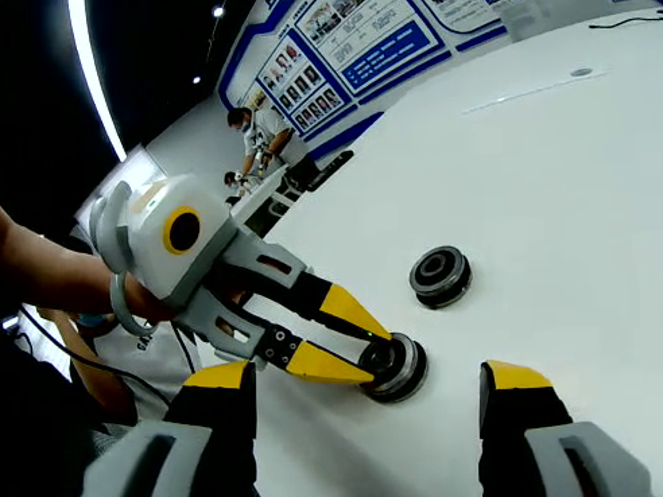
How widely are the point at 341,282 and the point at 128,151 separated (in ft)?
16.455

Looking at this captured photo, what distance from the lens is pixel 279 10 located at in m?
2.173

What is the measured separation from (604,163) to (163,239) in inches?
12.05

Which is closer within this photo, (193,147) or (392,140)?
(392,140)

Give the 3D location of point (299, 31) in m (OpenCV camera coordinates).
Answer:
(-0.406, -2.209, 2.309)

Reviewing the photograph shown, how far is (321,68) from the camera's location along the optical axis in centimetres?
257.6

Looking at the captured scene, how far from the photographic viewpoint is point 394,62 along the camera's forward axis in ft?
6.817

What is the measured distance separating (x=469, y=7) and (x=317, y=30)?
149.7cm

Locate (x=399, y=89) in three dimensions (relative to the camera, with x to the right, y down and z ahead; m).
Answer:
(0.598, -1.473, 2.294)

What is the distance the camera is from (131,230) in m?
0.128

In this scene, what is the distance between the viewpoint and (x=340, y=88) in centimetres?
267.9

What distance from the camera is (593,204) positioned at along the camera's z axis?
0.129 metres

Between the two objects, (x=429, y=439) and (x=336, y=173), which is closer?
(x=429, y=439)

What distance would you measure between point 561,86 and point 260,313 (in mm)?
535

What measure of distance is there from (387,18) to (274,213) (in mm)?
1874

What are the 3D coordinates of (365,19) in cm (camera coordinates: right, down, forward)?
(22.5, -194.2, 184.1)

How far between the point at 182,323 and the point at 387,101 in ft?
9.276

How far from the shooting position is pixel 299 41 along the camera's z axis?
241.5 cm

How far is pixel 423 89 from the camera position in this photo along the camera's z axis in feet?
2.819

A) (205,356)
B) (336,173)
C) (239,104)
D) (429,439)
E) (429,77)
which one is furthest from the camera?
(239,104)

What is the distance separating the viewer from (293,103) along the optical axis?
3.290 metres

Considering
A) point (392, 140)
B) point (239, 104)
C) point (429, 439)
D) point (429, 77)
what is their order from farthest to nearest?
point (239, 104), point (429, 77), point (392, 140), point (429, 439)
